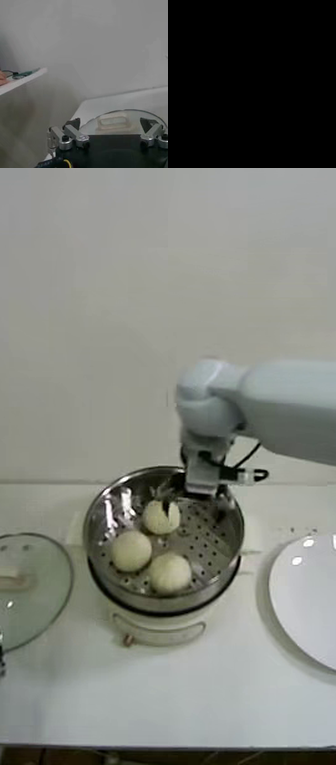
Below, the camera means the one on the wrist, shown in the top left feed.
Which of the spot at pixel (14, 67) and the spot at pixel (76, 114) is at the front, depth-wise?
The spot at pixel (76, 114)

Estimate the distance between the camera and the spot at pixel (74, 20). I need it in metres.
0.673 metres

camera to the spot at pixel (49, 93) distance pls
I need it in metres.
0.828 metres

